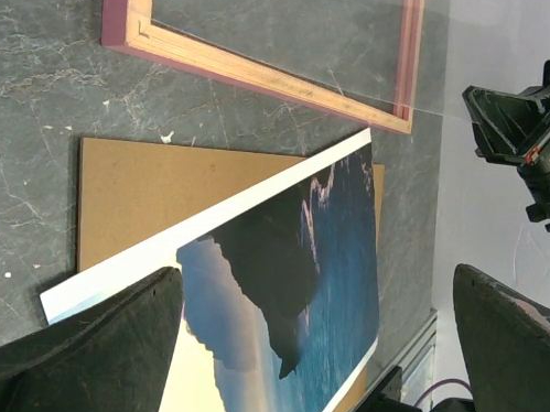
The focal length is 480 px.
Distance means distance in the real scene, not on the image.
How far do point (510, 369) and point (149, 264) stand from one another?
239mm

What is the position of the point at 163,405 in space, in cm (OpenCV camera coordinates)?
(-7.4, 13.4, 32.3)

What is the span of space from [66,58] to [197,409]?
0.820 ft

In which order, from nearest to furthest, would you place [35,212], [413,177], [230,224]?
[35,212]
[230,224]
[413,177]

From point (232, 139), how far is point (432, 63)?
1.564 ft

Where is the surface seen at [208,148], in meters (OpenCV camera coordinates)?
(-0.045, -0.040, 0.335)

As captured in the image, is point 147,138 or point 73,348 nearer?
point 73,348

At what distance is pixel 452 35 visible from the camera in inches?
30.88

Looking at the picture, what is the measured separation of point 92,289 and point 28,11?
0.141m

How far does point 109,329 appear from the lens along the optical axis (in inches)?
3.98

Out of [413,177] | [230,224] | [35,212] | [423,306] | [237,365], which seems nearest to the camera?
[35,212]

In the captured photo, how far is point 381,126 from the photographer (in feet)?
1.793

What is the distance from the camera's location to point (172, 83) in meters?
0.305

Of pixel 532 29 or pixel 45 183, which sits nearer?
pixel 45 183

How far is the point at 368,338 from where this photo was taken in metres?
0.607

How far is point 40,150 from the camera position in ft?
0.795

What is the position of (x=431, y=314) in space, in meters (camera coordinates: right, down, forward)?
(0.294, 0.204, 0.866)

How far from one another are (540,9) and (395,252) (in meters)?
0.449

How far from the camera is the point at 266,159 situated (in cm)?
38.5

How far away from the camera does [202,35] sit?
319mm

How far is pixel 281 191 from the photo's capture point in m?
0.407

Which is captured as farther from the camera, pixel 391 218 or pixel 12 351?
pixel 391 218

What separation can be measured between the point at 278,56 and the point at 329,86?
3.43 inches
